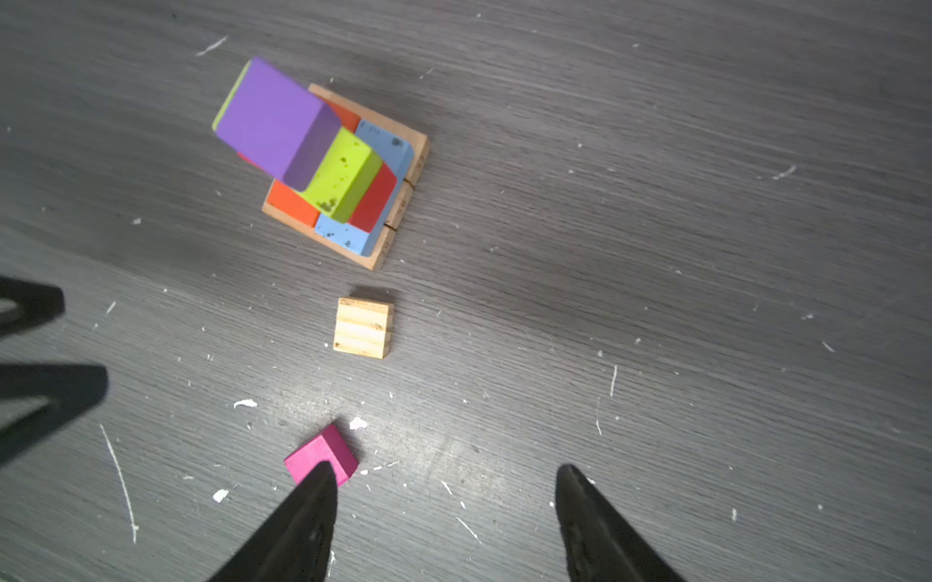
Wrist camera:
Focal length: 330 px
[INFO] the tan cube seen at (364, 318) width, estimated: 32 mm
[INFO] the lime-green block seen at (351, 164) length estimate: 30 mm
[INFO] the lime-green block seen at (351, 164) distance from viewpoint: 124 mm
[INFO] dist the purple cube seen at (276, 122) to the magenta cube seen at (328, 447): 159 mm
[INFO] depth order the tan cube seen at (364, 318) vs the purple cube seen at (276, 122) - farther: the tan cube
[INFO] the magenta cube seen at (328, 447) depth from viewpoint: 189 mm
